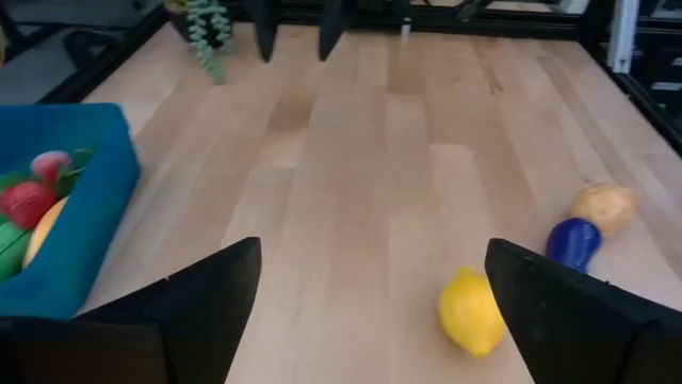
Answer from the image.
Which of the yellow lemon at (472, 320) or the red strawberry at (27, 198) would come nearer the other if slid leftward in the camera's view? the yellow lemon
Does dragging the red strawberry at (27, 198) leftward take it away from the middle of the image? yes
